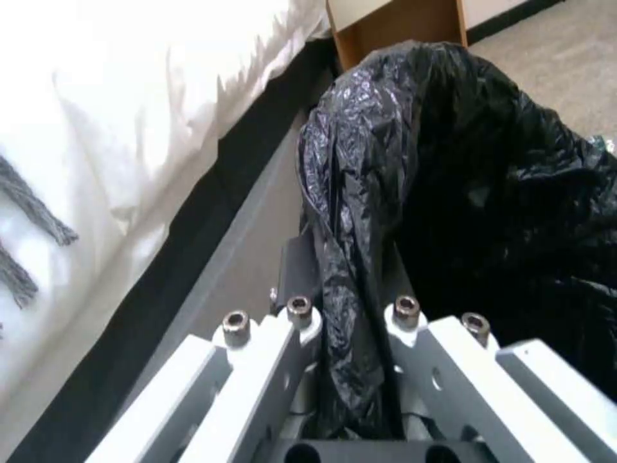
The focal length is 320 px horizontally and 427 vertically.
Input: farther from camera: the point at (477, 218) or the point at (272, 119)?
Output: the point at (272, 119)
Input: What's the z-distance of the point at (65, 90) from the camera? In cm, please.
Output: around 33.7 cm
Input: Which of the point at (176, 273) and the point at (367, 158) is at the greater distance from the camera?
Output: the point at (176, 273)
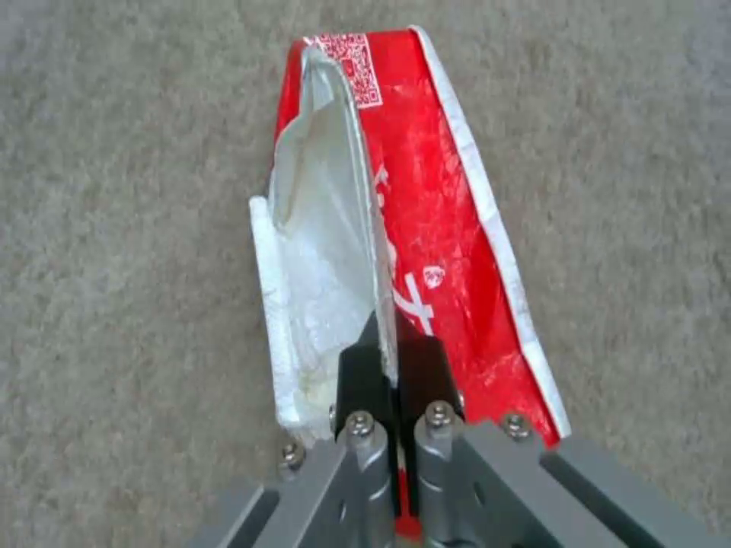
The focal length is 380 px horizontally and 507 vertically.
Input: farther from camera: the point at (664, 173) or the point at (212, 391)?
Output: the point at (664, 173)
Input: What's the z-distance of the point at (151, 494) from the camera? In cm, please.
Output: around 13.9 cm
